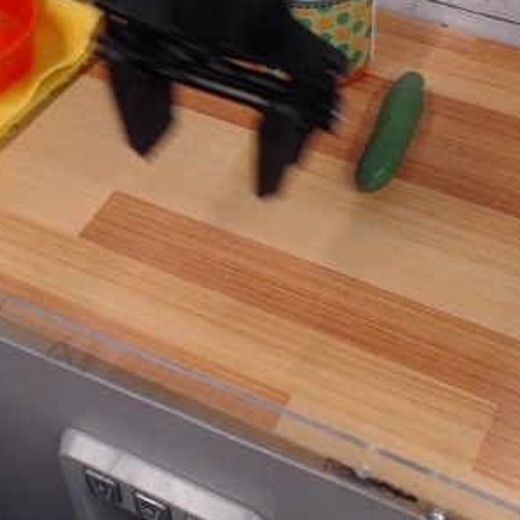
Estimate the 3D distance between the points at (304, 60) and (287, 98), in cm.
1.6
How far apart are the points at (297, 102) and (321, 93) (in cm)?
1.0
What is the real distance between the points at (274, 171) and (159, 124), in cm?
6.0
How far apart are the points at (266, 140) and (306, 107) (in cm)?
2.1
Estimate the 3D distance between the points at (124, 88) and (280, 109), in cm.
6.5
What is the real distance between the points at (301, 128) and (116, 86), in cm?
7.5
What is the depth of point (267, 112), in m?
0.38
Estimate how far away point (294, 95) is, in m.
0.38
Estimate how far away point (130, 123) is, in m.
0.42
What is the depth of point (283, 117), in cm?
37.9
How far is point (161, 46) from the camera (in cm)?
40.2
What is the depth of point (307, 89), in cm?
37.8
